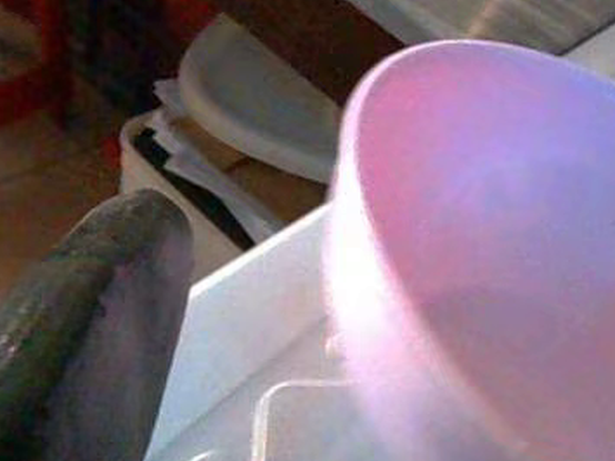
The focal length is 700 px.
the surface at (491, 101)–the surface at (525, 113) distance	0.4 in
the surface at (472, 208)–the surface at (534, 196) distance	0.8 in
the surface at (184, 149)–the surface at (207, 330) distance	27.2 in
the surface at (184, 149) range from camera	33.7 in
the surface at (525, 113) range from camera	7.5 in
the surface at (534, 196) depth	7.5 in
